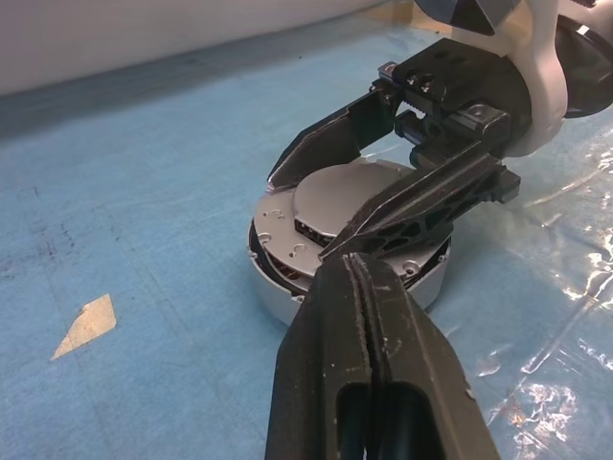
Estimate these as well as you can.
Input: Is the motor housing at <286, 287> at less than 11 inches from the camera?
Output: Yep
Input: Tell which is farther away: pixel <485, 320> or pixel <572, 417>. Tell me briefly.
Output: That's pixel <485, 320>.
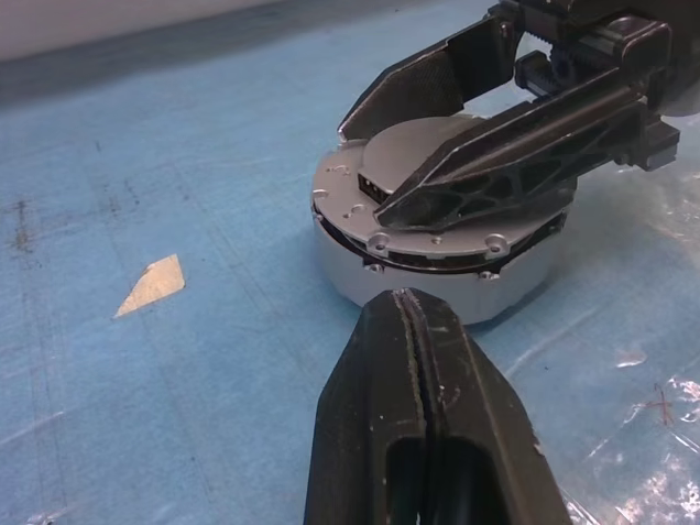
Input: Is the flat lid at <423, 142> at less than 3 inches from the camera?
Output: Nope
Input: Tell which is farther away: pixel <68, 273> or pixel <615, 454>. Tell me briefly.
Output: That's pixel <68, 273>.
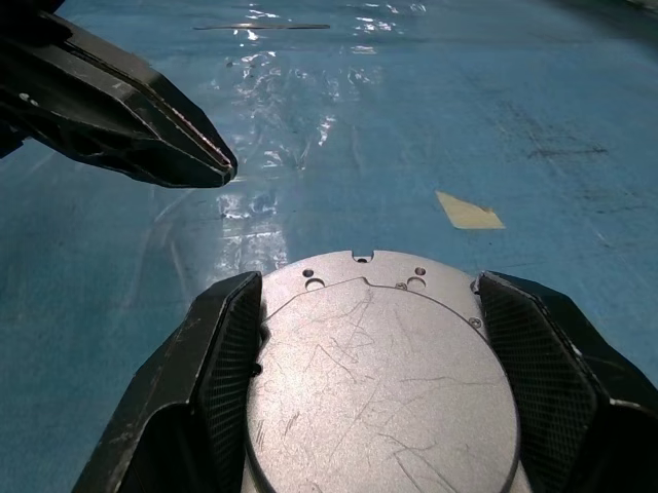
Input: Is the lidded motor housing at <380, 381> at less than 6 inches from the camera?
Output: Yep
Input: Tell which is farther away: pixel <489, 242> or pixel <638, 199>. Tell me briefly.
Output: That's pixel <638, 199>.
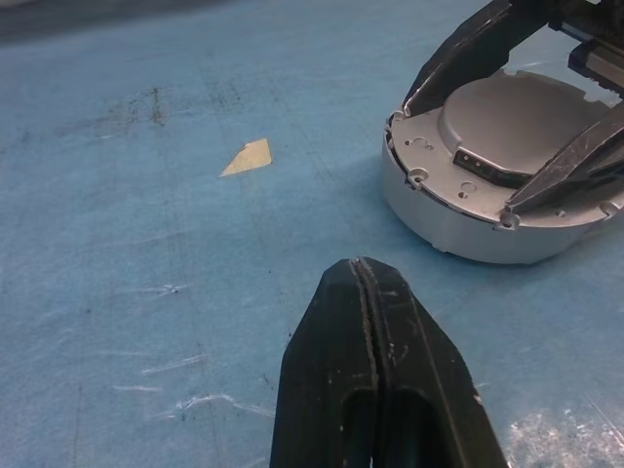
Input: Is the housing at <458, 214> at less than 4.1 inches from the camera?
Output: Nope
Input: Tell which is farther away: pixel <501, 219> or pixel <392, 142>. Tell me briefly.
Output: That's pixel <392, 142>.
